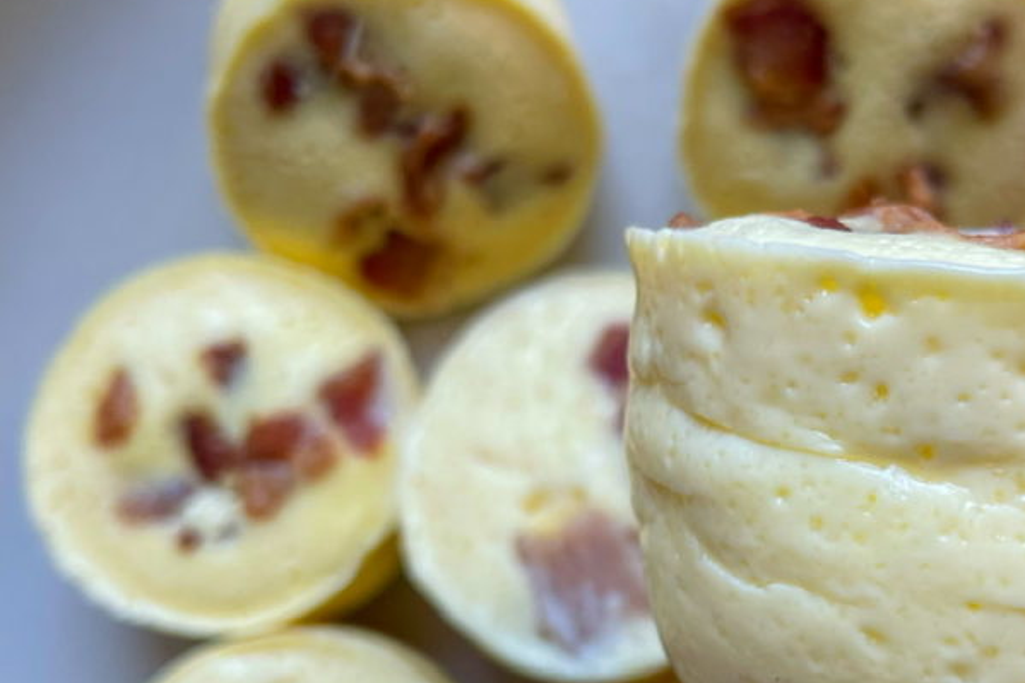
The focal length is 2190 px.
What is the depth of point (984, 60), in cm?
24.6
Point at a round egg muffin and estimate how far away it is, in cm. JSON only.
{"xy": [402, 101], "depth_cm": 25.1}
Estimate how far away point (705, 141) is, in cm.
25.6
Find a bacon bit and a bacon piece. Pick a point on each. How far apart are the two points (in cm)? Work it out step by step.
Bacon bit: at (584, 579), depth ~ 25.2 cm
Bacon piece: at (784, 60), depth ~ 24.8 cm
Difference across the image ~ 6.3 cm
Depth difference = 25.2 - 24.8 = 0.4 cm
Straight-line distance = sqrt(difference across the image**2 + depth difference**2) = sqrt(6.3**2 + 0.4**2) = 6.3 cm
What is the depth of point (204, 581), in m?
0.258
